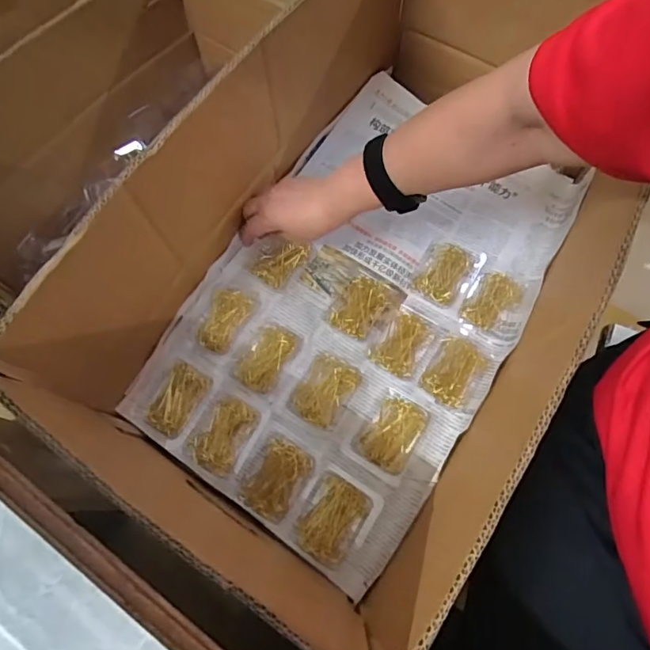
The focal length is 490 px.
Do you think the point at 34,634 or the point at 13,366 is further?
the point at 13,366

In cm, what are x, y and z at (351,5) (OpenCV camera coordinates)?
(3.0, -36.5, 52.6)

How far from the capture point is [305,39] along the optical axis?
48.9 cm

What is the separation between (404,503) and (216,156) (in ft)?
1.282

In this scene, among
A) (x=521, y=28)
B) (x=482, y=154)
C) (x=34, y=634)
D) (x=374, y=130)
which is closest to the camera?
(x=34, y=634)

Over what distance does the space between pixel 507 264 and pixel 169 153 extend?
411 millimetres

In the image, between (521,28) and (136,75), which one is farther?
(136,75)

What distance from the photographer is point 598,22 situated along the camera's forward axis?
0.823 feet

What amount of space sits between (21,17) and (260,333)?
93.8 centimetres

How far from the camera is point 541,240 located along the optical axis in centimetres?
60.5

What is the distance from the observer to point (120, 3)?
31.47 inches

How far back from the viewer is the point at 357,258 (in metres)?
0.607

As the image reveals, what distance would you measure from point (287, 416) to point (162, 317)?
0.169 m

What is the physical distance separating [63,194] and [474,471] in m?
0.887

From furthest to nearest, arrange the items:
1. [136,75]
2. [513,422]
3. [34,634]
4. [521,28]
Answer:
[136,75] > [521,28] > [513,422] > [34,634]

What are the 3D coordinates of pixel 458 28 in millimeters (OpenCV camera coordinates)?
(169, -374, 584)

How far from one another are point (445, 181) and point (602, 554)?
0.984 ft

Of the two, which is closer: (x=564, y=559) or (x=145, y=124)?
(x=564, y=559)

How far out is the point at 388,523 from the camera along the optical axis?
1.679ft

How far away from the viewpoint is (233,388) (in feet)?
1.816

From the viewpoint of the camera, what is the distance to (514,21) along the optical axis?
529 mm

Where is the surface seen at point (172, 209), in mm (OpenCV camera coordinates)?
(-141, -108, 449)

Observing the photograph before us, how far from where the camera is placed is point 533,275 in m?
0.587
